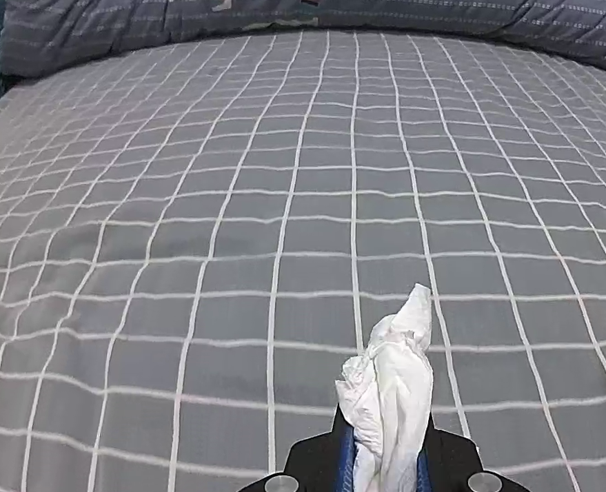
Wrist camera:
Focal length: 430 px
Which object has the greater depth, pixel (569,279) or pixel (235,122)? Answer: Checking pixel (569,279) against pixel (235,122), the farther from the camera turns out to be pixel (235,122).
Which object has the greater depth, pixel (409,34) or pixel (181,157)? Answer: Checking pixel (409,34) against pixel (181,157), the farther from the camera turns out to be pixel (409,34).
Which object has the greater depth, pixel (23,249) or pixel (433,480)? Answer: Checking pixel (23,249) against pixel (433,480), the farther from the camera turns out to be pixel (23,249).
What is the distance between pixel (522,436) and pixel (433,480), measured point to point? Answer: The actual distance between pixel (522,436) and pixel (433,480) is close to 14.3 cm.
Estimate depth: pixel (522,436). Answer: The scene depth at pixel (522,436) is 17.5 cm.
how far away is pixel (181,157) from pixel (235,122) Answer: A string stretched from pixel (235,122) to pixel (181,157) would measure 8.4 cm.
